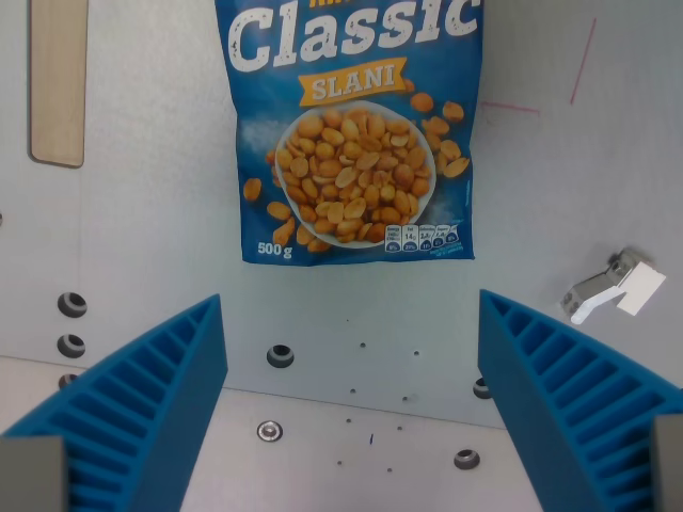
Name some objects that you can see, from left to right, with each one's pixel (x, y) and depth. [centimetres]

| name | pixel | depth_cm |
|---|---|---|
| wooden board | [59, 28] | 35.0 |
| blue peanut bag | [355, 117] | 33.1 |
| silver metal clip | [630, 275] | 38.6 |

